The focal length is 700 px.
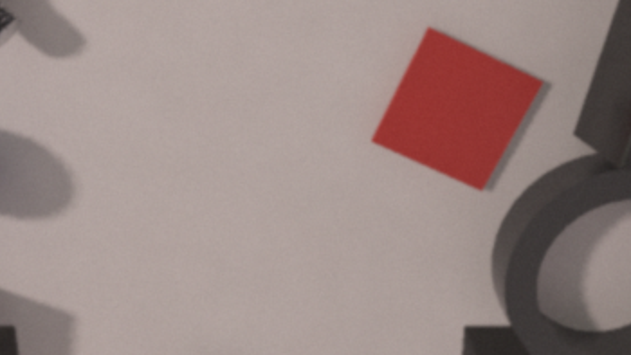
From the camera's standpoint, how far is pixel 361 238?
0.32 metres

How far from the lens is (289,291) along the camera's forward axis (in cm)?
33.2

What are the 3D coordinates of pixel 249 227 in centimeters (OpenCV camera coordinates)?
(-3.0, 2.3, 32.2)

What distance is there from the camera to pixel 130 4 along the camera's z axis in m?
0.29

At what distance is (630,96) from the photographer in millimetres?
264

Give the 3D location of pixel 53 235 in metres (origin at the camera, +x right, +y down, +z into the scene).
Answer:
(-0.120, 0.026, 0.323)

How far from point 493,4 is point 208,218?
155 millimetres

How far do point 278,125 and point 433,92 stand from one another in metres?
0.07

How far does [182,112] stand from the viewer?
1.000 ft

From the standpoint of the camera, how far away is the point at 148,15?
0.29 meters

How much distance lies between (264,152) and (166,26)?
0.223 feet

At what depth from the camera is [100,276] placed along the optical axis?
0.33 m

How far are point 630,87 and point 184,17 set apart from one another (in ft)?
0.59

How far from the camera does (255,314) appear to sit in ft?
1.10
